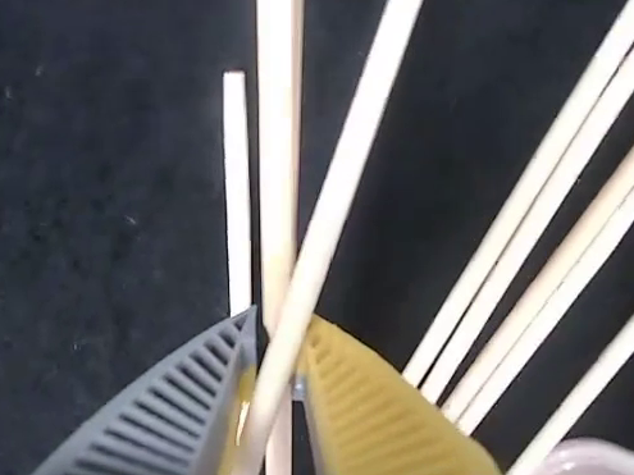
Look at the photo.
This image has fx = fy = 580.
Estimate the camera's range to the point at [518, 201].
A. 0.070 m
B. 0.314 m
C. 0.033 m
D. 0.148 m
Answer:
D
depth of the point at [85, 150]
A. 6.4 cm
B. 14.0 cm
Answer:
B
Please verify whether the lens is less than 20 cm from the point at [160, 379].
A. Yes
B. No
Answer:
A
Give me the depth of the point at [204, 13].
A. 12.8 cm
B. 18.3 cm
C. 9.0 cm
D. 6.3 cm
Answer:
A
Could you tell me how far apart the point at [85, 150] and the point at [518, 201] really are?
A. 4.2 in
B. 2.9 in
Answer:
A
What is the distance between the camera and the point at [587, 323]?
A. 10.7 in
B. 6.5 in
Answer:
B
